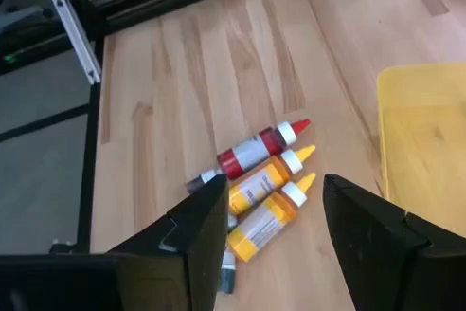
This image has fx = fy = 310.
* **hand move to the yellow-orange bottle @ (261, 225):** 0.002 m left / 0.140 m down / 0.170 m forward
* **the red bottle @ (264, 145) depth value:** 0.359 m
